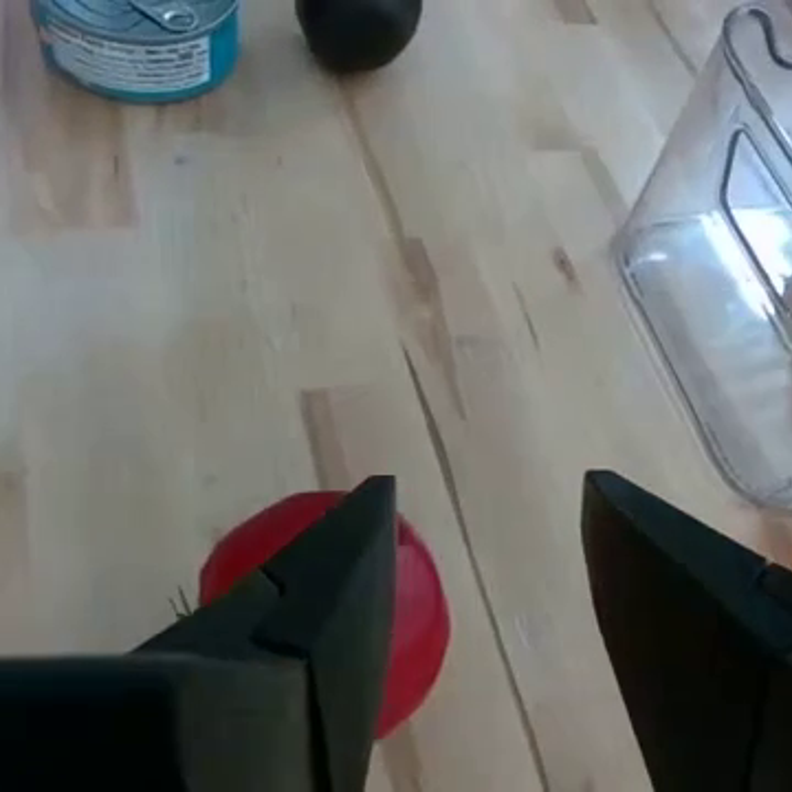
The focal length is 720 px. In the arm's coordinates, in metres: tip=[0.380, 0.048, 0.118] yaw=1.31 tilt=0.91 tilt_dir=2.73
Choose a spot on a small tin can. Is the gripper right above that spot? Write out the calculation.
Small tin can: at (148, 51)
Where the gripper would land: (422, 621)
Error right in the image ≈ -0.111 m
Error up in the image ≈ 0.219 m
Image right, in the arm's axes = (cos(yaw), sin(yaw)) = (cos(1.31), sin(1.31)) = (0.258, 0.966)
Image up, in the arm's axes = (-sin(yaw), cos(yaw)) = (-0.966, 0.258)
Move = error right × image right + error up × image up = -0.111 × (0.258, 0.966) + 0.219 × (-0.966, 0.258) = (-0.240, -0.051) m
Goal = tip + move = (0.380, 0.048) + (-0.240, -0.051) = (0.140, -0.003) m
Length of the move = √((-0.240)² + (-0.051)²) = 0.245 m
Lined up (within 0.02 m)? 0.245 ≥ 0.02, so no
